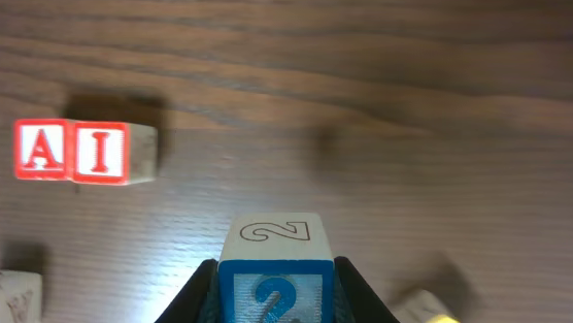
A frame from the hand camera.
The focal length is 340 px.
1. Camera-to-point at <190, 190> range in m? Number only.
0.18
2. How much greater is the camera distance to the point at <147, 190> than to the point at <285, 310> in m? Number only.
0.11
3. Need depth of the point at <298, 63> from the camera. Answer in m. Number only.
0.18
